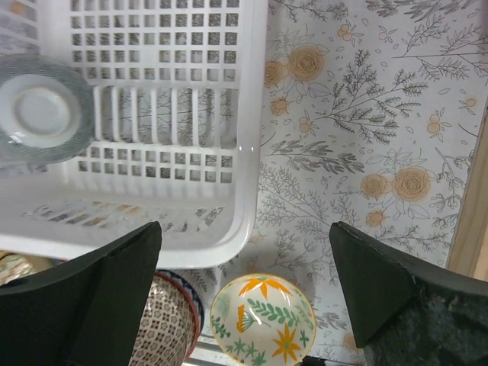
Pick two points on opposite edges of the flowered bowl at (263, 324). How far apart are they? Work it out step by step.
Physical size ≈ 12.2 cm
Edges: (210, 319), (315, 319)
Apparent size = 315 − 210 = 105 px
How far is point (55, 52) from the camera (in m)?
0.36
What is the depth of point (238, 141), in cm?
22.0
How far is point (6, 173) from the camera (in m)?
0.32
